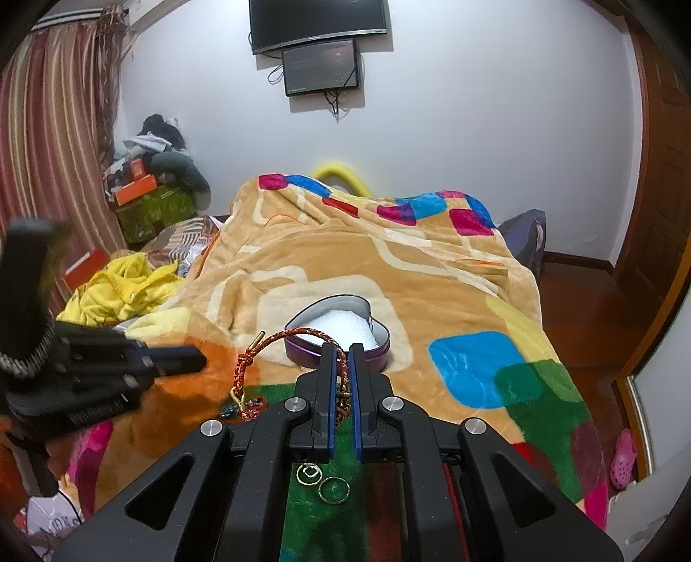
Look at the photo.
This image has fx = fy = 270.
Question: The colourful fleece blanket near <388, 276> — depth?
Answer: 362 mm

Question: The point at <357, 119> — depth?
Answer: 1194 mm

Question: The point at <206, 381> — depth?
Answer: 213 mm

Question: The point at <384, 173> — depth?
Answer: 1342 mm

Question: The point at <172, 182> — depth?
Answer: 1391 mm

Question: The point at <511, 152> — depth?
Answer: 1073 mm

